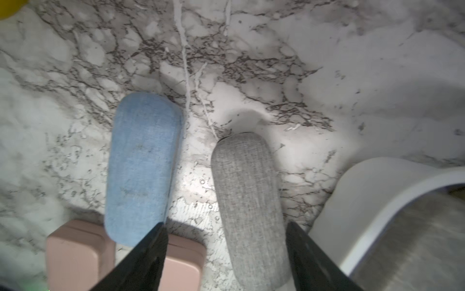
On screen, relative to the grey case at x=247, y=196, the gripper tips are lower.
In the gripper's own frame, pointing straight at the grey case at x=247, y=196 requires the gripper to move down.
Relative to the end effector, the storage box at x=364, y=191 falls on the right.
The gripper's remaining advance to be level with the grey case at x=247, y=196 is 5.2 cm.
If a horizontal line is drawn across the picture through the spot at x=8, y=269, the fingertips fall above it.
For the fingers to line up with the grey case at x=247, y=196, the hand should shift 1.8 cm to the right.
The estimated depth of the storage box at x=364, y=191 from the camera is 12.9 cm.
